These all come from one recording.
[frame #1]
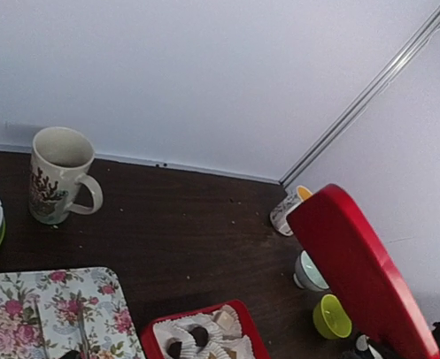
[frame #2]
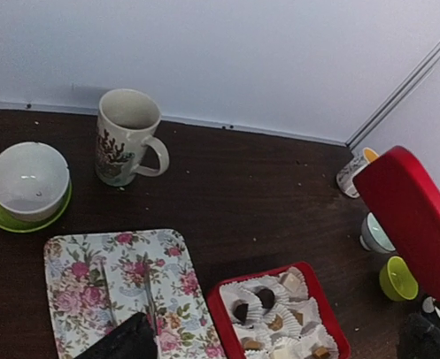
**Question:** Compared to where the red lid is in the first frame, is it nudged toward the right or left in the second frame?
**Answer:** right

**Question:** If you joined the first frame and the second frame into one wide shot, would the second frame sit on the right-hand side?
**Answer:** no

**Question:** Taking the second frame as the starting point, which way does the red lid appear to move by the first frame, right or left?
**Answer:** left

